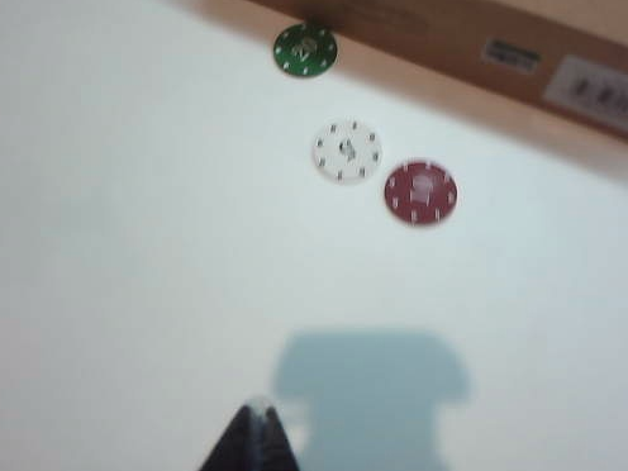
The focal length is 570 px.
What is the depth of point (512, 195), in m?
0.309
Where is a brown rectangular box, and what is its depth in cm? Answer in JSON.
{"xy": [575, 22], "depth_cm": 26.8}
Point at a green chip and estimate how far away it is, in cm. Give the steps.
Position in the image: (305, 50)
Edges: (274, 50), (337, 50)
Apparent size = 337 - 274 = 63 px
Real size ≈ 3.8 cm
Distance from the camera = focal length × real size / apparent size = 570 × 3.8 / 63 = 34.4 cm
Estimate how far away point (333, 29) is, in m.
0.350
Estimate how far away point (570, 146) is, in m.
0.318
